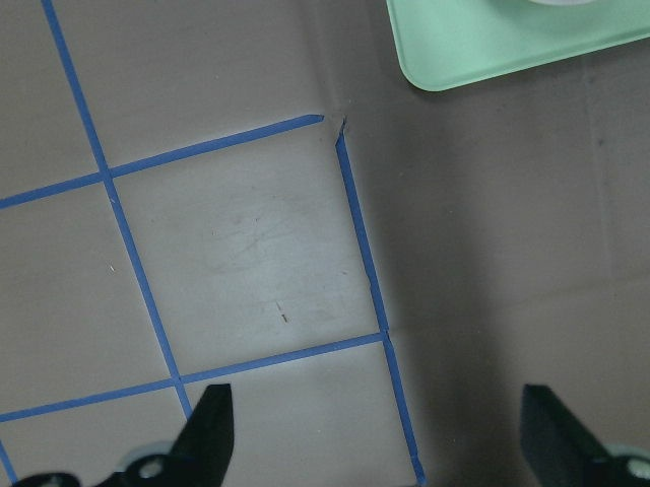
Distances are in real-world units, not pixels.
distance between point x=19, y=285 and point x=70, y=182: 13.3 centimeters.
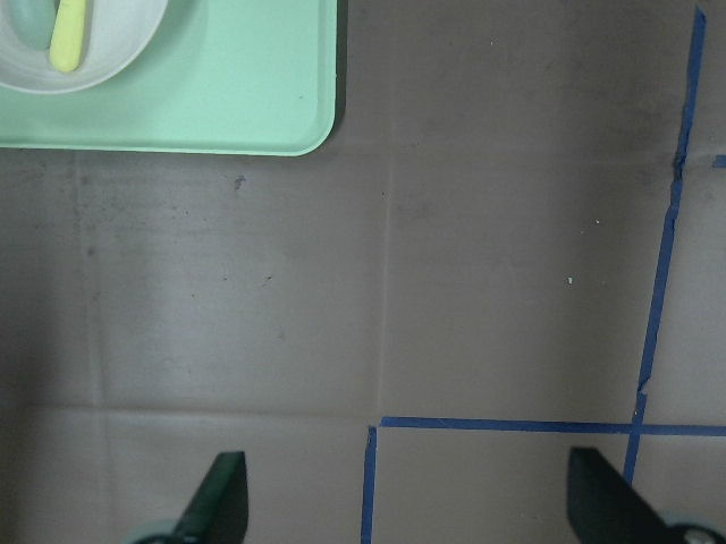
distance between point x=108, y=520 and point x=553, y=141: 52.3 centimeters.
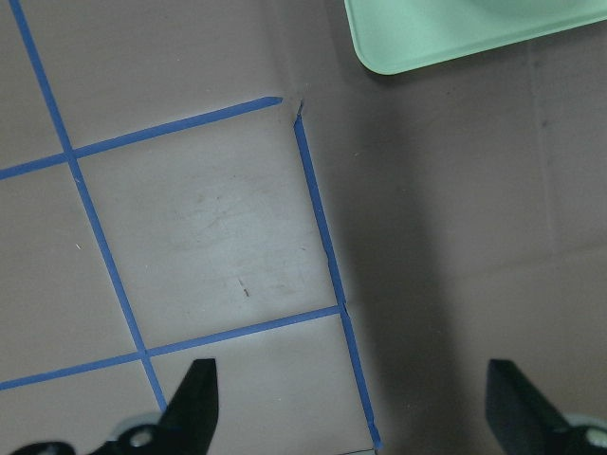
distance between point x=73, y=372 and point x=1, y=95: 31.7 centimeters.
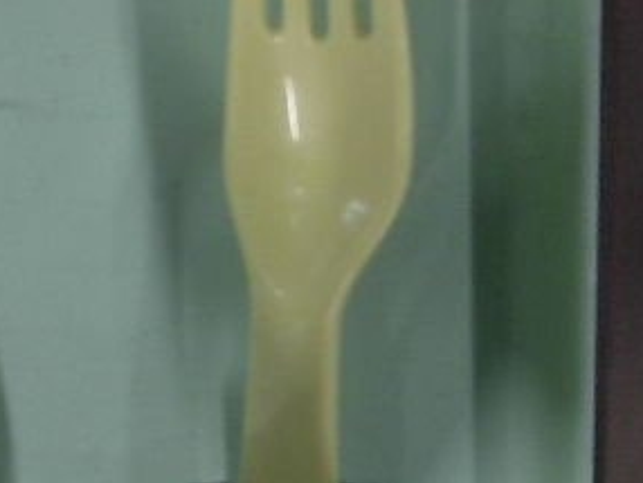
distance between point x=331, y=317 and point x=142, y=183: 3.7 centimeters.
